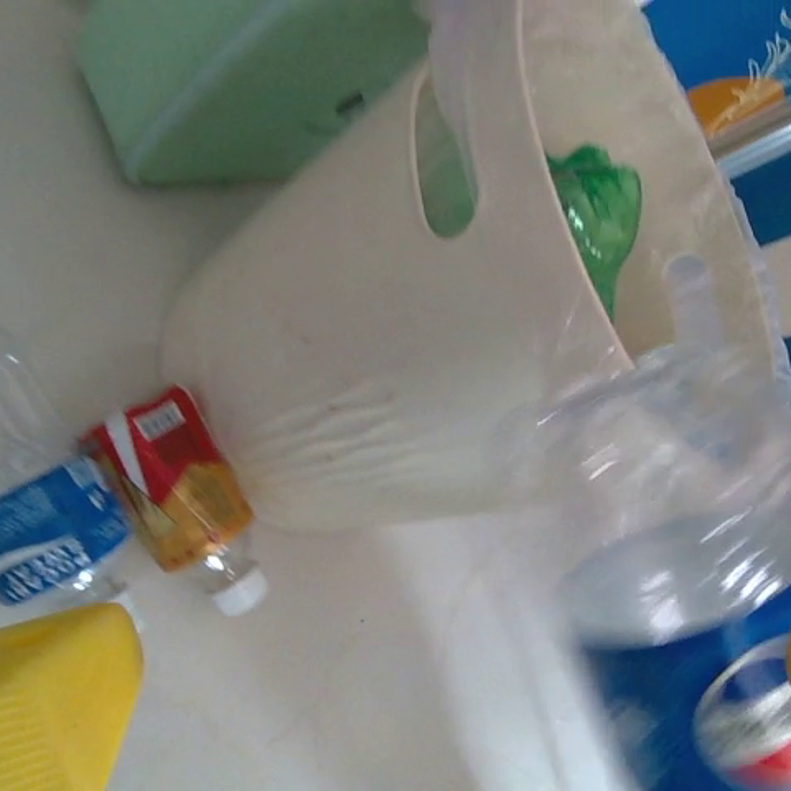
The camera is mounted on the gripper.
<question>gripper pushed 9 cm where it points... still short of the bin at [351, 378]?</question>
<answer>Yes</answer>
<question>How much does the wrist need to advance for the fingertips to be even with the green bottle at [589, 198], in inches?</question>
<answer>About 6.4 in</answer>
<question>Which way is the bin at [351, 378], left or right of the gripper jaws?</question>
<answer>Left</answer>
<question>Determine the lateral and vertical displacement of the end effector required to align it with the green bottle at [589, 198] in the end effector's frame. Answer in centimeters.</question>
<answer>4.5 cm to the right, 3.6 cm up</answer>
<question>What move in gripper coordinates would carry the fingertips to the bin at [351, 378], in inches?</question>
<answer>1.9 in to the left, 1.9 in down, 7.7 in forward</answer>
